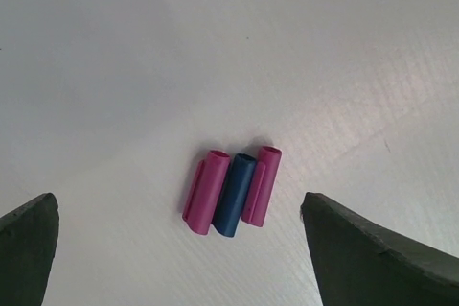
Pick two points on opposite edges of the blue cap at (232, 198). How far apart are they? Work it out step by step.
Physical span ≈ 4.2 cm
Edges: (221, 234), (246, 155)
Span in the image = √((246 − 221)² + (234 − 155)²) = 83 px
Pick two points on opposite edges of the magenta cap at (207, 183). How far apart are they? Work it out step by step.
Physical span ≈ 4.2 cm
Edges: (193, 231), (217, 151)
Span in the image = √((217 − 193)² + (231 − 151)²) = 84 px
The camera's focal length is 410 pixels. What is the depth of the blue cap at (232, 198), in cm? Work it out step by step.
Distance from the camera = focal length × physical span / span in the image = 410 × 4.2 / 83 = 20.7 cm
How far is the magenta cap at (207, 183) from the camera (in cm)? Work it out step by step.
Distance from the camera = focal length × physical span / span in the image = 410 × 4.2 / 84 = 20.5 cm
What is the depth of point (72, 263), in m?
0.211
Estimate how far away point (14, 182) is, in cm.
19.1
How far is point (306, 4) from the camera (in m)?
0.185
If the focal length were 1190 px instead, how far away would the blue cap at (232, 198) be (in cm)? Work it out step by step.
Distance from the camera = focal length × physical span / span in the image = 1190 × 4.2 / 83 = 60.2 cm
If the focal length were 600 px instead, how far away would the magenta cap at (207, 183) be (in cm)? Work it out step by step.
Distance from the camera = focal length × physical span / span in the image = 600 × 4.2 / 84 = 30.0 cm
